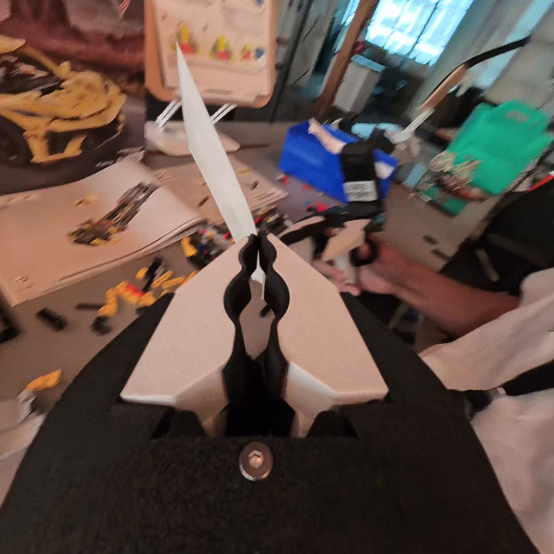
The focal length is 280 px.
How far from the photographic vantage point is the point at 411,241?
699 mm

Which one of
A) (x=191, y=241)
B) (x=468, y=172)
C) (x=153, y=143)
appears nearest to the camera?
(x=191, y=241)

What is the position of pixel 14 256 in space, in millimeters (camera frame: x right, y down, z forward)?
(-317, -25, 311)

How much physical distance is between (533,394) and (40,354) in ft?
1.481

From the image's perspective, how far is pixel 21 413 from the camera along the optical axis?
0.715 ft

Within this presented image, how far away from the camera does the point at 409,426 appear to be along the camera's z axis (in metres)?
0.062

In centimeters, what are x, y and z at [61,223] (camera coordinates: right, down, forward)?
(-30.6, -7.7, 36.7)

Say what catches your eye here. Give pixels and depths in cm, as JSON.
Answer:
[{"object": "white sticker sheet", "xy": [212, 147], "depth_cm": 13.5}, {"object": "stand", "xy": [212, 19], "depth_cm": 51.5}, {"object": "blue bin", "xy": [312, 154], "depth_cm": 67.4}, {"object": "open instruction booklet", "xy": [74, 225], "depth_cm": 37.3}]

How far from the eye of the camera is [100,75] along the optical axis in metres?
0.378

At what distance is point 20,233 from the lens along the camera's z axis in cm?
33.5

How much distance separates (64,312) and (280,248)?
29.6 centimetres

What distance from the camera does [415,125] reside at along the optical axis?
159.1 centimetres

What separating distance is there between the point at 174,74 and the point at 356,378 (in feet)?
2.062

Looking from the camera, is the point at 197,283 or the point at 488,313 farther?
the point at 488,313

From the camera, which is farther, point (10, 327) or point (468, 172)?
point (468, 172)

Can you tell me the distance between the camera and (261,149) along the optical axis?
80.1cm

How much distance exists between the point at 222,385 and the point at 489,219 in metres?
1.666

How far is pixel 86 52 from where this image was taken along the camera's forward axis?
34.8 centimetres
